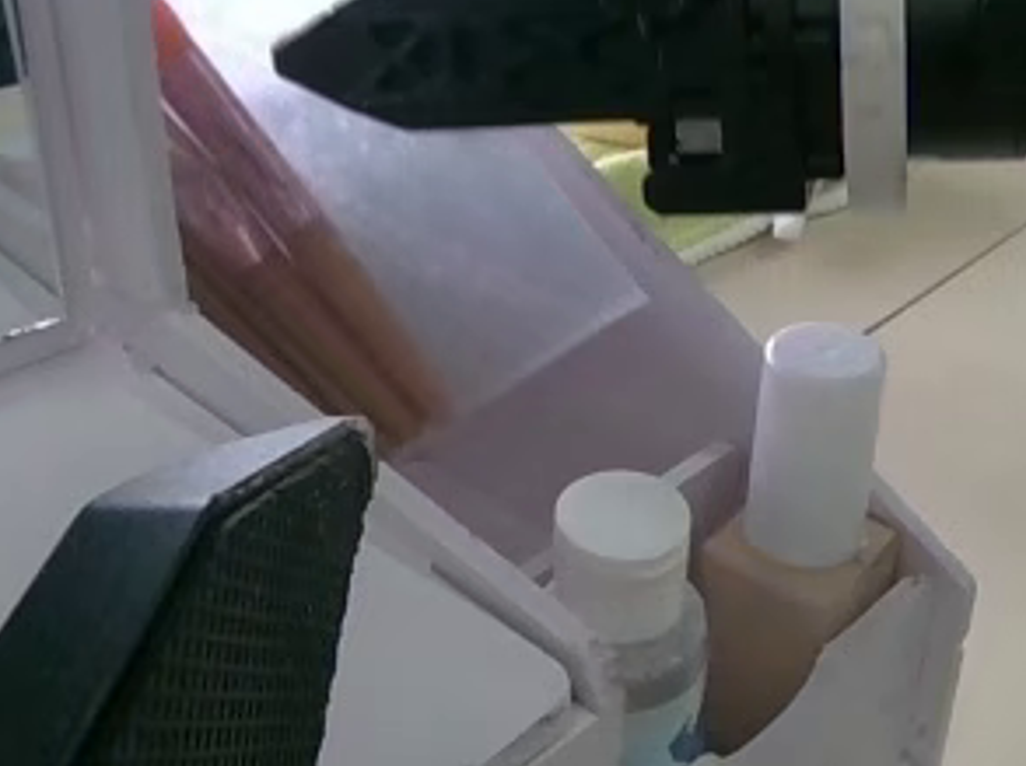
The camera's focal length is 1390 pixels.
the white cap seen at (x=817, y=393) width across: 23 millimeters
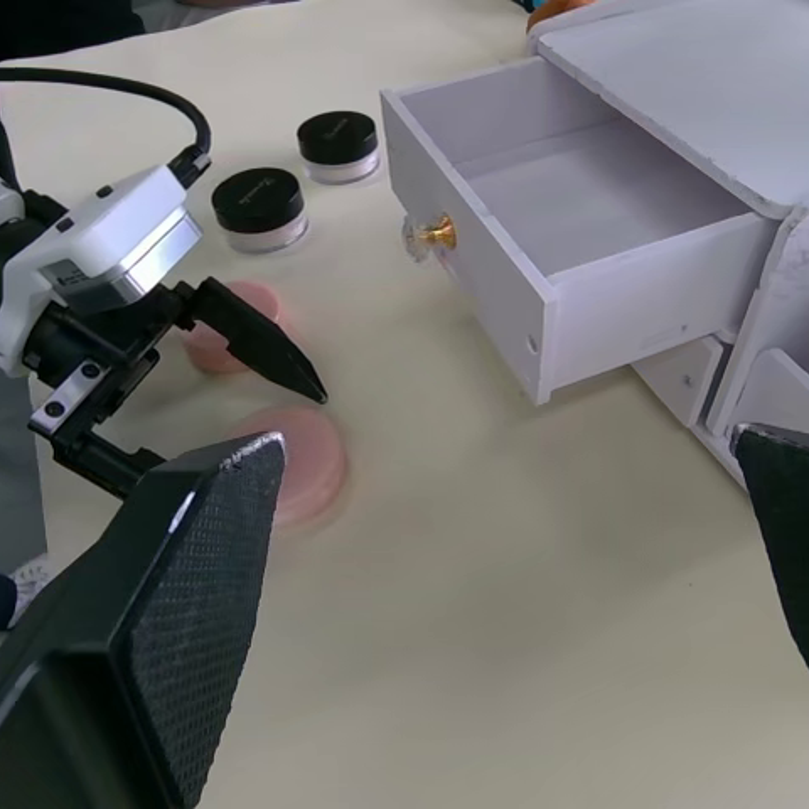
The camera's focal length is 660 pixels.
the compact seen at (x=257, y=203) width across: 50 millimeters
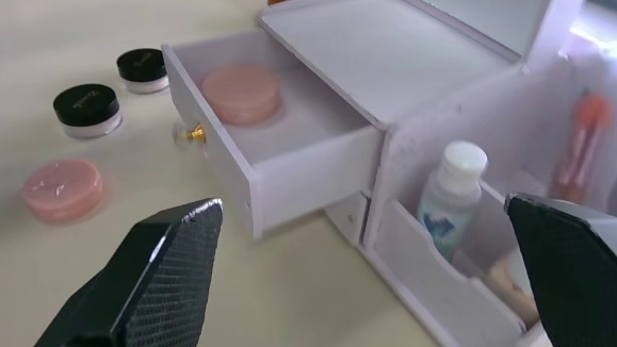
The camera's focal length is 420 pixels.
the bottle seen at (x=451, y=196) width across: 30 millimeters
